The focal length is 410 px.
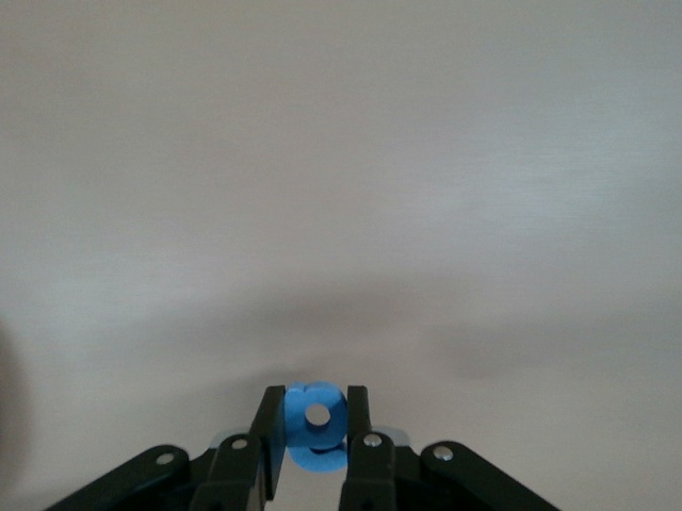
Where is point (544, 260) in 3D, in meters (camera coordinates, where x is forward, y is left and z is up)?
(0.230, -0.112, -0.002)

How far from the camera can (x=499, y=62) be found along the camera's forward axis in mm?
231

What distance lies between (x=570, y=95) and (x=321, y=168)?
0.14 meters

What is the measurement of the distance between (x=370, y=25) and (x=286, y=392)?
210 mm

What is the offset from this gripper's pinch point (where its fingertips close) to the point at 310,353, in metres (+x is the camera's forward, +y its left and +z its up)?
(0.087, 0.009, 0.001)

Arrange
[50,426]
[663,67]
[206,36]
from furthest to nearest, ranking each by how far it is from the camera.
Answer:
[50,426] → [206,36] → [663,67]

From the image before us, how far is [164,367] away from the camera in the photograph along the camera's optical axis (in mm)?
264

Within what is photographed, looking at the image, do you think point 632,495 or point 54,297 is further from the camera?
point 54,297

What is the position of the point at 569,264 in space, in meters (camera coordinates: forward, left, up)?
(0.229, -0.126, -0.004)

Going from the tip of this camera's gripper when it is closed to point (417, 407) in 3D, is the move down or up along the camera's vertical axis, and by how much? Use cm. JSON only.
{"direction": "down", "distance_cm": 2.9}

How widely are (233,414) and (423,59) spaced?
9.60 inches

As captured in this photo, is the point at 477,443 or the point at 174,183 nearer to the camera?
the point at 477,443

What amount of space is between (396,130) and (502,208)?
0.246 ft

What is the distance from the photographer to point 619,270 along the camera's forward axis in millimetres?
225

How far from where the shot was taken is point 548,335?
23.1cm

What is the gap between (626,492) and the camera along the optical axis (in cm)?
22.7

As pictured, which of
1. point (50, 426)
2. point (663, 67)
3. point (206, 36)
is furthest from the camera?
point (50, 426)

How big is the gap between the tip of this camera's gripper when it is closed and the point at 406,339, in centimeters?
9.2

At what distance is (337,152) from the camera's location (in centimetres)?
24.5

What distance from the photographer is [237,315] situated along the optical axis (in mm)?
256

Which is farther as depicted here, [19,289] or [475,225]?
[19,289]

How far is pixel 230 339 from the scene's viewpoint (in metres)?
0.26

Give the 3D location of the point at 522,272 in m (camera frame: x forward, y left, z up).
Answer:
(0.232, -0.101, -0.008)

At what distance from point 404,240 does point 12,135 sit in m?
0.27

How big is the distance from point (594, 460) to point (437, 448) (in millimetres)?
177

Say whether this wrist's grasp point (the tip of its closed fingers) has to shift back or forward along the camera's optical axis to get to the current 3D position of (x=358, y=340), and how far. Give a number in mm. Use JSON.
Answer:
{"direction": "forward", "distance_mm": 82}

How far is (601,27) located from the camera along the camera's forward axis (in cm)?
22.3
